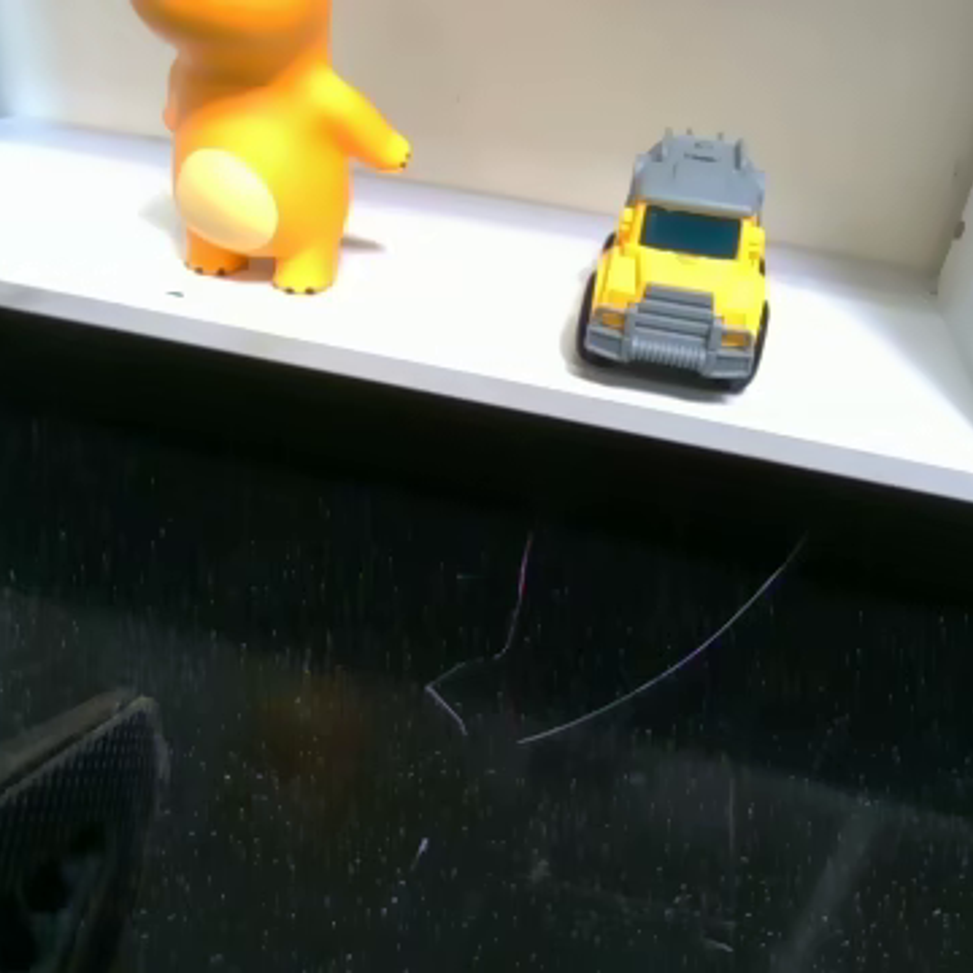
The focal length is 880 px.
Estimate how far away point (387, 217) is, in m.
0.42
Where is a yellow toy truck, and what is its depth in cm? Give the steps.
Pixel: (677, 309)
Endpoints: (610, 242), (764, 270)
Size in pixels = √((764 − 610)² + (270 − 242)²) = 157 px
Real size ≈ 5.2 cm
Depth = focal length × real size / size in pixels = 880 × 5.2 / 157 = 29.1 cm
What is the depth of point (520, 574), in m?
0.36
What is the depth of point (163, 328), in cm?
32.2
